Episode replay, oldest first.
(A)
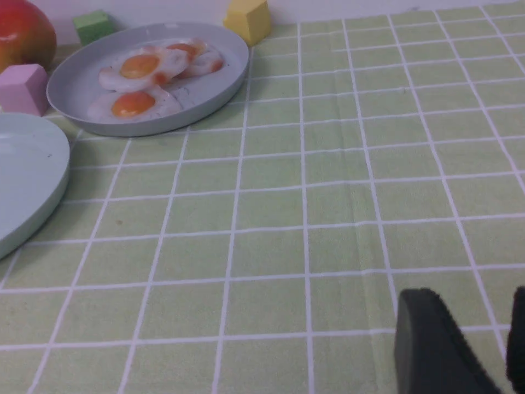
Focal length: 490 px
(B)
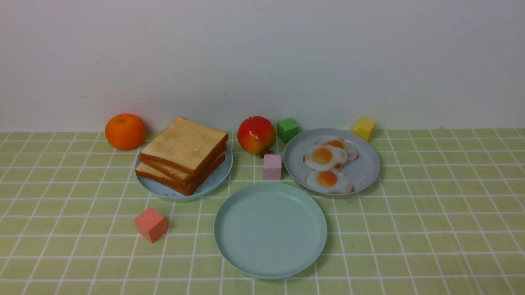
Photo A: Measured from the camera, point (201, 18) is 54.6 centimeters away.
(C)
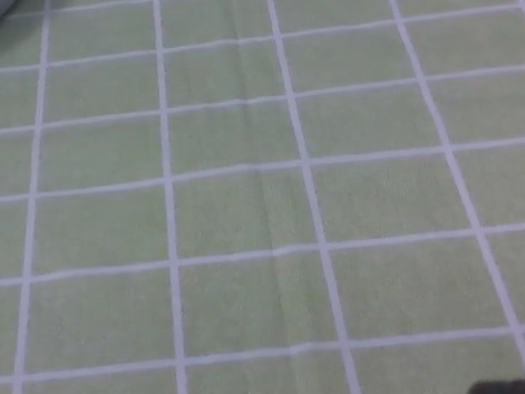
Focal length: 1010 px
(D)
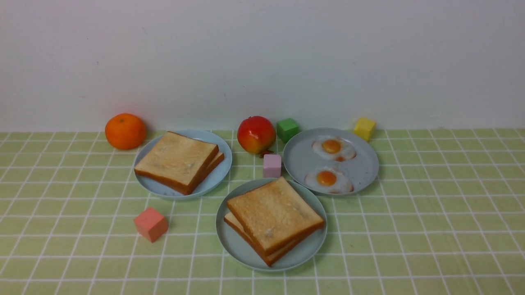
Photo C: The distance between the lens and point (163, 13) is 42.2 centimeters.
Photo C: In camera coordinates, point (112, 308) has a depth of 30.6 centimeters.
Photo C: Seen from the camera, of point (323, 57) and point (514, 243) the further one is point (323, 57).
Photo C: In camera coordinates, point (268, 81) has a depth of 38.2 centimeters.
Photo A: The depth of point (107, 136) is 42.7 centimeters.
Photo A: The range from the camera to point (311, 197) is 33.8 centimeters.
